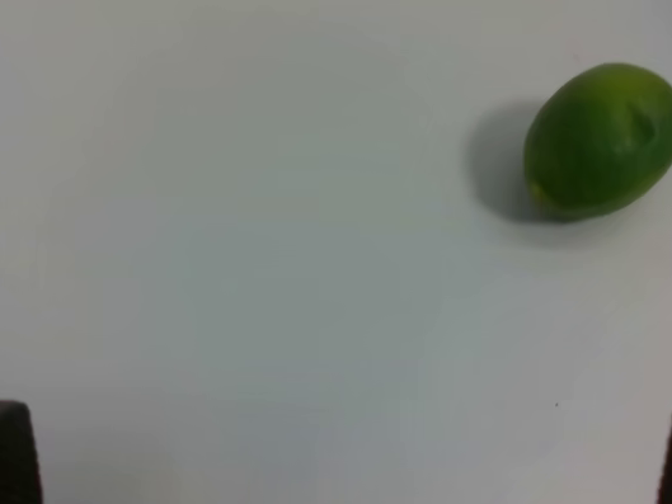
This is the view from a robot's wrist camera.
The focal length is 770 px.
Point x=515, y=356 is at a depth of 377 millimeters.
The distance from the camera to point x=598, y=329 is 385 millimeters.
The nearer to the camera, of point x=443, y=114 and point x=285, y=453, is point x=285, y=453.
The camera's distance to point x=291, y=46 comes out to 466 millimeters.
Point x=388, y=104 appears at a camera distance of 449 millimeters.
